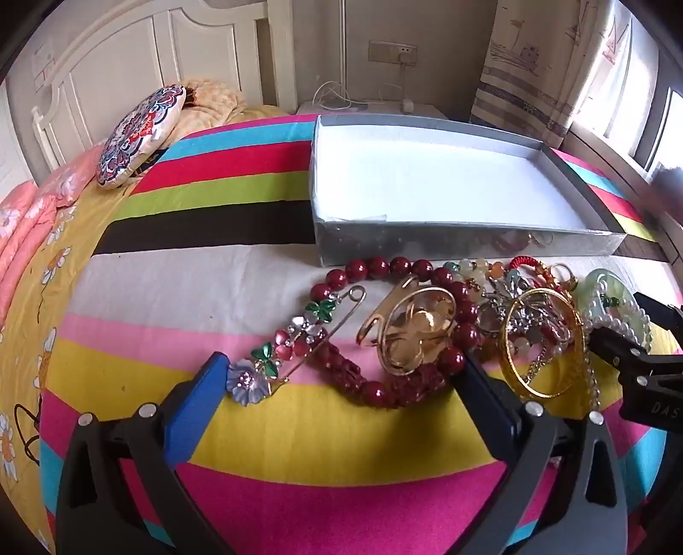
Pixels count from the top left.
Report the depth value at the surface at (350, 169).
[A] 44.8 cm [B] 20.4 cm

B

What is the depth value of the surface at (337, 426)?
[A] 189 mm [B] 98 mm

B

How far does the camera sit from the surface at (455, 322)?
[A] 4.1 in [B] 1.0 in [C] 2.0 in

A

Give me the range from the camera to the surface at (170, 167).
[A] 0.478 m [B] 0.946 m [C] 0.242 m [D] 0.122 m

C

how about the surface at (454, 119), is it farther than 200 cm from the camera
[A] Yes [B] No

B

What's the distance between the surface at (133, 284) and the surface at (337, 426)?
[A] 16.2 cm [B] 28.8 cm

A

